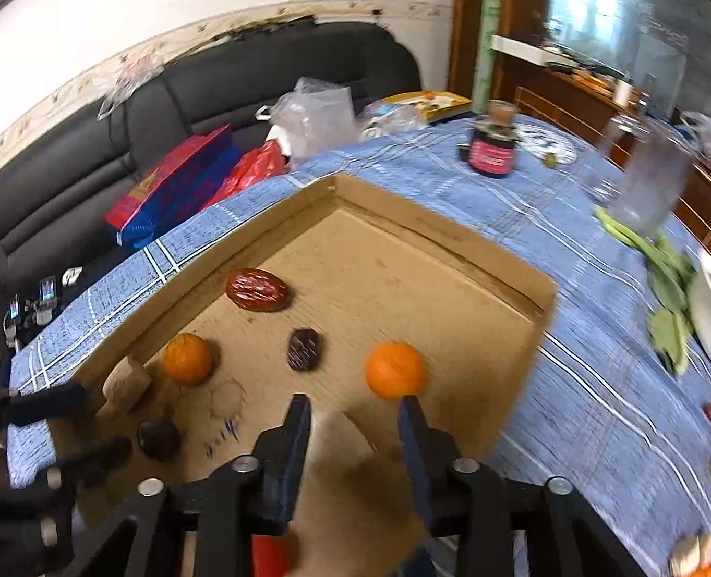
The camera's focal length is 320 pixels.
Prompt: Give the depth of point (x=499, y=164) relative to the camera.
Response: Maybe 32.3 cm.

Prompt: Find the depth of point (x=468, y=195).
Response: The depth is 30.4 cm.

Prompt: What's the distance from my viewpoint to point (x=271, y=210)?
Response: Roughly 23.8 cm from the viewpoint.

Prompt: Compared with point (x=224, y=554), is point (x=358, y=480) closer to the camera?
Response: No

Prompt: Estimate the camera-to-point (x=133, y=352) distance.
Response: 18.3 cm or so.

